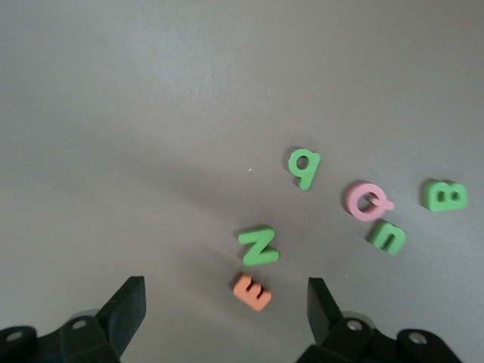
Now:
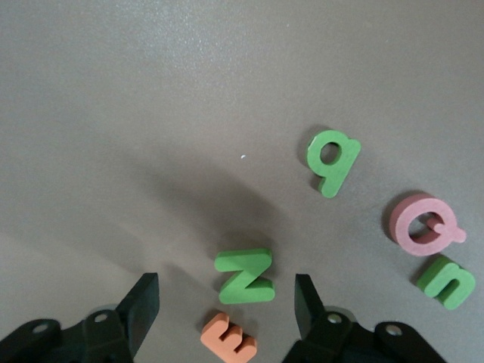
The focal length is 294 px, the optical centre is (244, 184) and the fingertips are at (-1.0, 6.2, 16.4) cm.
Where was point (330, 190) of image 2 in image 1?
[305, 185]
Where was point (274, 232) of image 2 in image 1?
[274, 215]
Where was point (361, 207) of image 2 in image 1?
[326, 194]
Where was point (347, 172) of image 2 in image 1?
[314, 172]
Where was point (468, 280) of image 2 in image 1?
[400, 234]
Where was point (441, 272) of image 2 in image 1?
[382, 230]
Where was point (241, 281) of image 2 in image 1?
[256, 249]
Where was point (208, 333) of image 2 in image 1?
[237, 288]
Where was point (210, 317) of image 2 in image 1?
[238, 277]
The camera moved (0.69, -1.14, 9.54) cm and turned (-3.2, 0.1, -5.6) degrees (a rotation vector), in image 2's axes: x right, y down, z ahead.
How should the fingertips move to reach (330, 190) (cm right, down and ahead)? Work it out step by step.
In image 1: (305, 185)
Lens distortion: small
Without the rotation = (305, 185) rotated by (3.2, -0.1, 5.6) degrees = (305, 175)
Parallax in x = 305 - 330 = -25 px
Pixels from centre = 305 - 244 = 61 px
Depth = (focal length × move right - pixels from centre × move ahead) / parallax = (294 × 0.69 - 61 × 9.54) / (-25) = (202.86 - 581.94) / (-25) = -379.08 / (-25) = 15.2 cm
Right of the camera = (x - centre x) × depth / focal length = (330 - 244) × 15.2 / 294 = 4.4 cm
Down from the camera = (y - centre y) × depth / focal length = (190 - 184) × 15.2 / 294 = 0.3 cm
From the fingertips = (right, down, depth) - fingertips = (4.4, 0.3, 15.2) - (-1.0, 6.2, 16.4) = (5.4, -5.9, -1.2) cm
Would closing now pinch that exact spot? no
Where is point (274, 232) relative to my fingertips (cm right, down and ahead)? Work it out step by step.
In image 1: (274, 215)
Lens distortion: small
Without the rotation = (274, 215) rotated by (3.2, -0.1, 5.6) degrees = (271, 201)
Parallax in y = 201 - 232 = -31 px
Pixels from centre = 201 - 184 = 17 px
Depth = (focal length × move down - pixels from centre × move ahead) / parallax = (294 × (-1.14) - 17 × 9.54) / (-31) = (-335.16 - 162.18) / (-31) = -497.34 / (-31) = 16.0 cm
Right of the camera = (x - centre x) × depth / focal length = (274 - 244) × 16.0 / 294 = 1.6 cm
Down from the camera = (y - centre y) × depth / focal length = (232 - 184) × 16.0 / 294 = 2.6 cm
From the fingertips = (right, down, depth) - fingertips = (1.6, 2.6, 16.0) - (-1.0, 6.2, 16.4) = (2.6, -3.6, -0.4) cm
Would closing now pinch that exact spot? no
